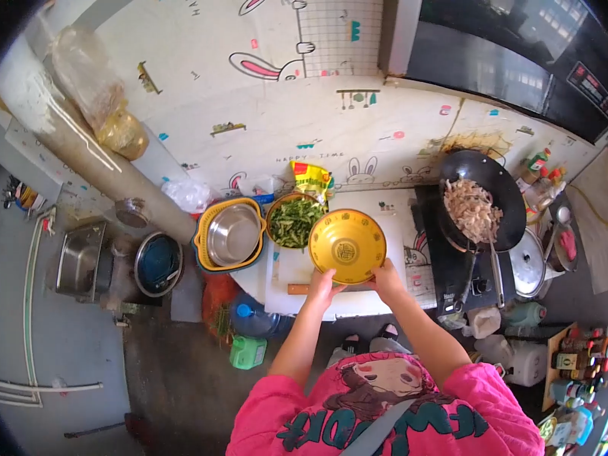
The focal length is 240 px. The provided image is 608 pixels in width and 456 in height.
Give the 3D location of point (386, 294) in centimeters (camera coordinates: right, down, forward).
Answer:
(16.5, 13.4, 43.8)

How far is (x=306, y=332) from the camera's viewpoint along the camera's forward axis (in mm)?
419

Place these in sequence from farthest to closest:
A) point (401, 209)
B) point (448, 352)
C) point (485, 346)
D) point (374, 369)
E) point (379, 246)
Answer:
point (485, 346)
point (401, 209)
point (379, 246)
point (374, 369)
point (448, 352)

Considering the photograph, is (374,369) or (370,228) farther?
(370,228)

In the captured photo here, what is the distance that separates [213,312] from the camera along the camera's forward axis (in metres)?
1.225

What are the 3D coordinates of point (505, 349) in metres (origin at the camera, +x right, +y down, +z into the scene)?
(1.085, 0.640, 0.780)

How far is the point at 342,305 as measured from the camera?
0.707 metres

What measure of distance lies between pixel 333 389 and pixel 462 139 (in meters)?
0.724

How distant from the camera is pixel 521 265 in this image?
589mm

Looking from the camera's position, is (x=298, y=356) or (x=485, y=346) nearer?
(x=298, y=356)

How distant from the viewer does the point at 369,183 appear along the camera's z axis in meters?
0.785

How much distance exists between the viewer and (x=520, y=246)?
2.038 feet

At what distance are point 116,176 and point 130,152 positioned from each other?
62 mm

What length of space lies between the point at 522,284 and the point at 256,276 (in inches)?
38.93

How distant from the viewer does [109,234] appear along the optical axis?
0.973 m

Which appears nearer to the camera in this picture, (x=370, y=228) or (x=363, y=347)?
(x=370, y=228)

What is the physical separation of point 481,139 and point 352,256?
1.788 ft

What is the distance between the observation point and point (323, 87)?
434 millimetres

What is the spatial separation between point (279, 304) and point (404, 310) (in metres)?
0.390

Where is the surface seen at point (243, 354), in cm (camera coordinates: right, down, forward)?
(-31.1, 62.2, 102.0)

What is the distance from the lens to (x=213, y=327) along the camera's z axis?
3.979ft

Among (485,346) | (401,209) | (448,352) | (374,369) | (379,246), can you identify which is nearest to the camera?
(448,352)

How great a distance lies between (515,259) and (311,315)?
0.791 meters
